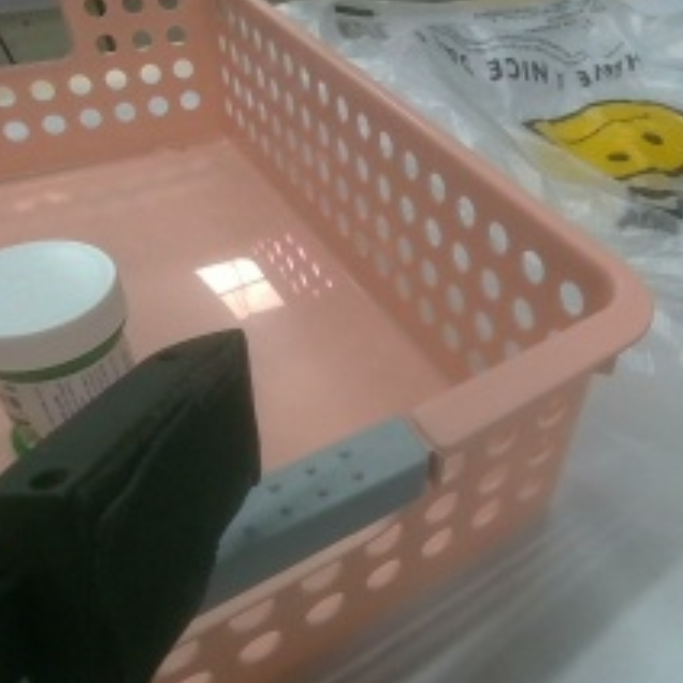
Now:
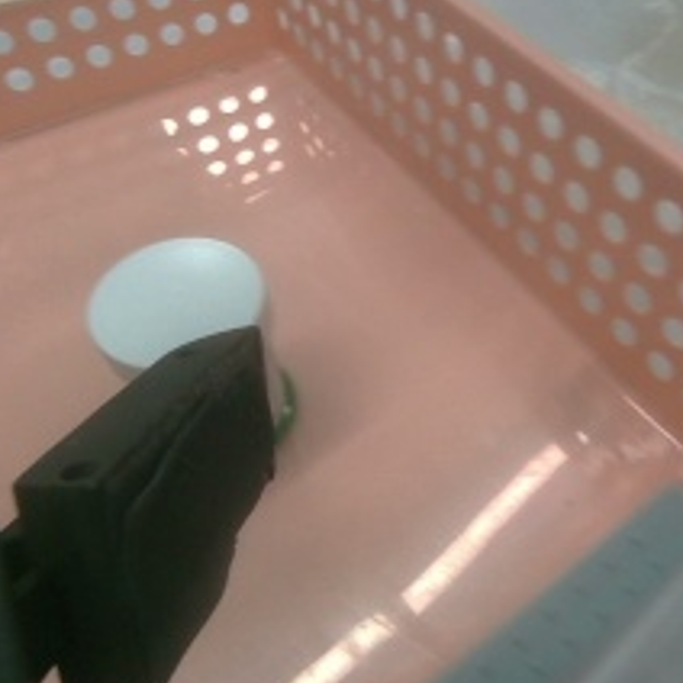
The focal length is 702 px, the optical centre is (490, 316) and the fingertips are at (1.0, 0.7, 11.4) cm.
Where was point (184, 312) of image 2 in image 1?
[27, 298]
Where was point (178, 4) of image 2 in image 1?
[133, 87]
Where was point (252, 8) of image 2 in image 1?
[204, 96]
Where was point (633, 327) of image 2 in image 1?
[457, 330]
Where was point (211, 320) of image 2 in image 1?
[49, 305]
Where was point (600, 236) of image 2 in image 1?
[447, 263]
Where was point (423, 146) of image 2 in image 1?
[326, 207]
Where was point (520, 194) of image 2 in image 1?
[395, 239]
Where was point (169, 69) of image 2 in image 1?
[120, 142]
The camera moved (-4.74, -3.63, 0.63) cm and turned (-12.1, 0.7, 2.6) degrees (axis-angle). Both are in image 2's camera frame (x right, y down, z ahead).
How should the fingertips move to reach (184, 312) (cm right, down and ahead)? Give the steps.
Match in image 1: (27, 298)
Lens distortion: small
Without the rotation = (27, 298) rotated by (12.1, -0.7, -2.6) degrees = (-1, 168)
Shift in x = -1 − 184 = -185 px
Pixels from centre = -1 − 490 = -491 px
Depth = (focal length × move right − pixels from centre × move ahead) / shift = (702 × (-4.74) − (-491) × 0.63) / (-185) = (-3327.48 − (-309.33)) / (-185) = -3018.15 / (-185) = 16.3 cm
Right of the camera = (x − centre x) × depth / focal length = (184 − 490) × 16.3 / 702 = -7.1 cm
Down from the camera = (y − centre y) × depth / focal length = (312 − 316) × 16.3 / 702 = -0.1 cm
Offset = (right, down, depth) − fingertips = (-7.1, -0.1, 16.3) − (1.0, 0.7, 11.4) = (-8.1, -0.8, 4.9) cm
Would the fingertips close on that exact spot? no
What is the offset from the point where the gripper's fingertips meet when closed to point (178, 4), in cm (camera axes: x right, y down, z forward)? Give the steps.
Match in image 1: (133, 87)
Lens distortion: small
Without the rotation = (133, 87) rotated by (12.1, -0.7, -2.6) degrees = (72, -75)
Shift in x = 72 − 178 = -106 px
Pixels from centre = 72 − 490 = -418 px
Depth = (focal length × move right − pixels from centre × move ahead) / shift = (702 × (-4.74) − (-418) × 0.63) / (-106) = (-3327.48 − (-263.34)) / (-106) = -3064.14 / (-106) = 28.9 cm
Right of the camera ≈ -13.0 cm
Down from the camera ≈ -13.0 cm
Offset = (right, down, depth) − fingertips = (-13.0, -13.0, 28.9) − (1.0, 0.7, 11.4) = (-14.0, -13.7, 17.5) cm
Would the fingertips close on that exact spot? no
